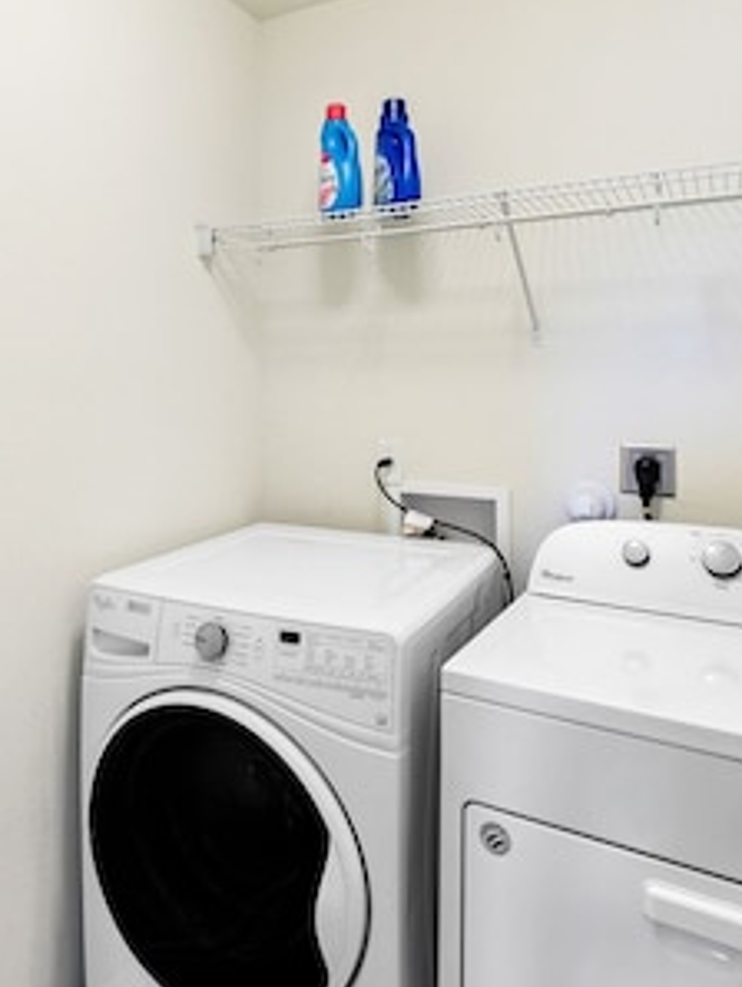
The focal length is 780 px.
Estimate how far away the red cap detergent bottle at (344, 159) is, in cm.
196.3
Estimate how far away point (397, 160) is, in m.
1.945
